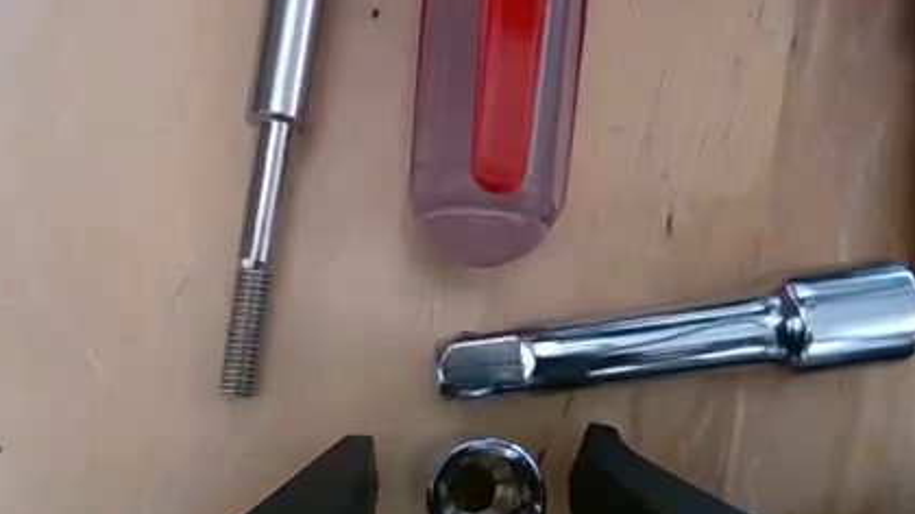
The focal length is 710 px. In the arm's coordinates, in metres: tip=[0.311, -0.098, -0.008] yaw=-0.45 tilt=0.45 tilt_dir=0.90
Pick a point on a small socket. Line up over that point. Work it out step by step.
Small socket: at (484, 499)
Spot straight below the gripper: (469, 469)
Gap right in the image: about 0.000 m
Gap up in the image: about -0.004 m
Image right, in the arm's axes = (cos(yaw), sin(yaw)) = (cos(-0.45), sin(-0.45)) = (0.900, -0.435)
Image up, in the arm's axes = (-sin(yaw), cos(yaw)) = (0.435, 0.900)
Move = gap right * image right + gap up * image up = 0.000 * (0.900, -0.435) + (-0.004) * (0.435, 0.900) = (-0.002, -0.004) m
New position = tip + move = (0.311, -0.098) + (-0.002, -0.004) = (0.309, -0.102) m
Length of the move = sqrt((-0.002)^2 + (-0.004)^2) = 0.004 m
Lined up before moving (within 0.02 m)? 0.004 < 0.02, so yes
